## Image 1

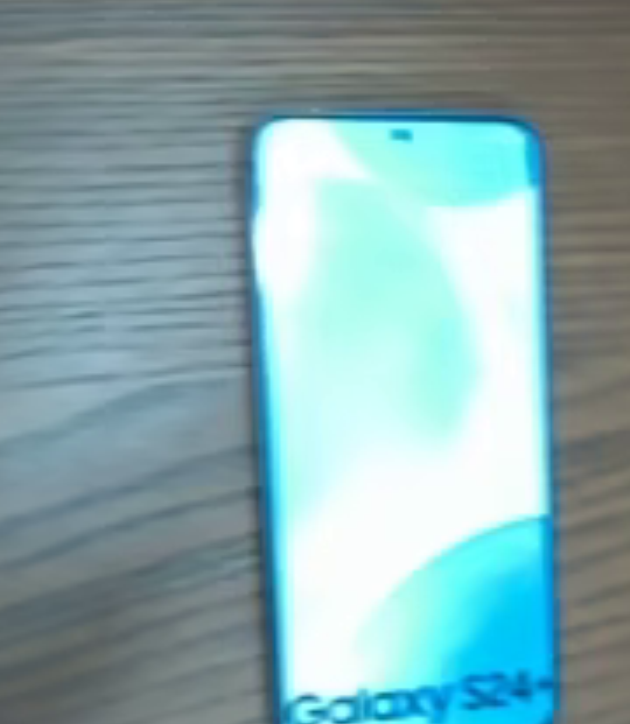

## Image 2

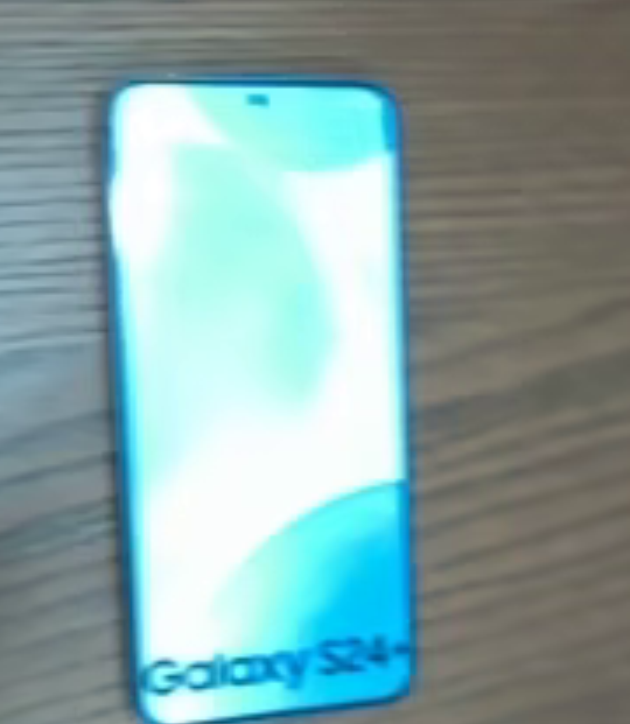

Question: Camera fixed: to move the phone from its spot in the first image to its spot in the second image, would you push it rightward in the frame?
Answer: no

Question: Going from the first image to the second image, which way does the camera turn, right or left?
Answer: right

